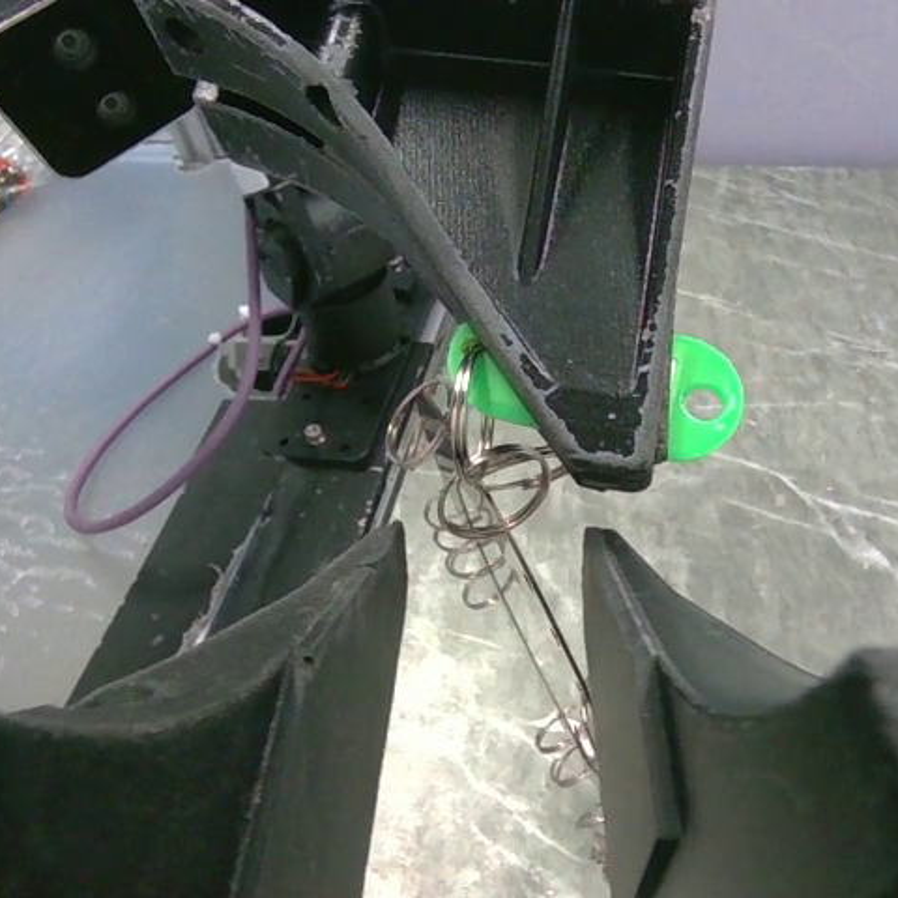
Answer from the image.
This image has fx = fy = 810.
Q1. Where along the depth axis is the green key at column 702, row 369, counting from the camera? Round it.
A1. approximately 0.13 meters

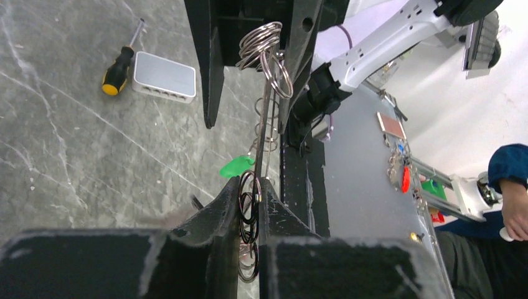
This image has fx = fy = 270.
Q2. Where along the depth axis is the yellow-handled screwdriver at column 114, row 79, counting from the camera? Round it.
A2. approximately 0.40 meters

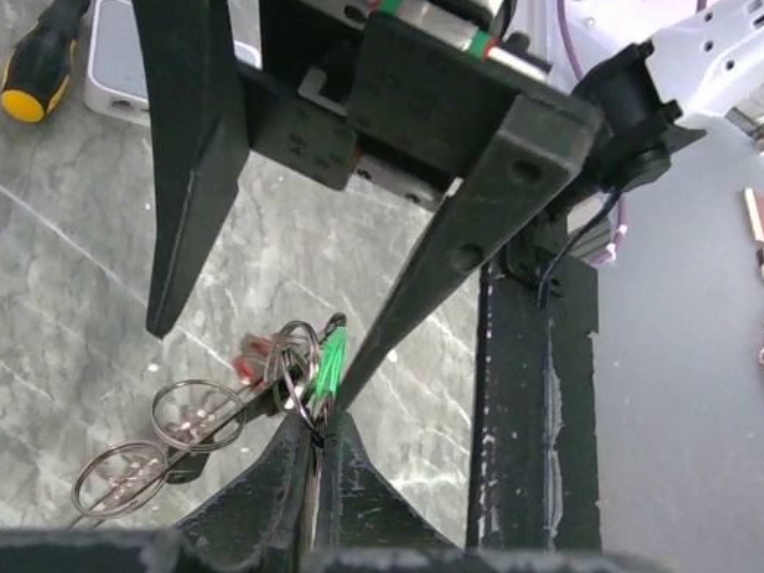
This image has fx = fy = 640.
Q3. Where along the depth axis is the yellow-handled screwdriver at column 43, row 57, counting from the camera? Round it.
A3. approximately 0.34 meters

